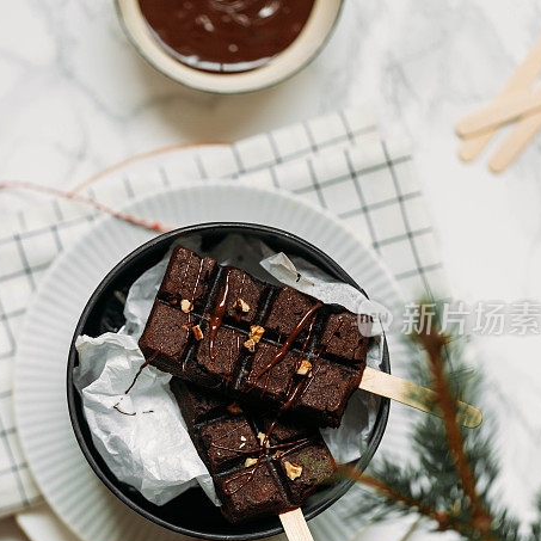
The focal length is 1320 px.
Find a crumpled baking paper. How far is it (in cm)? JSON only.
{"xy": [154, 409], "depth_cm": 68.8}
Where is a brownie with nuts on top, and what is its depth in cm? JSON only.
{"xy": [256, 339], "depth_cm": 66.5}
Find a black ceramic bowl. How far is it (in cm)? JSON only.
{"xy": [112, 319], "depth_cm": 69.4}
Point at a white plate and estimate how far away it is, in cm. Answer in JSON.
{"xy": [54, 412], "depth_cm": 73.1}
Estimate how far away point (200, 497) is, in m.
0.69
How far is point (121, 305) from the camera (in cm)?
69.7
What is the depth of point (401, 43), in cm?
80.9
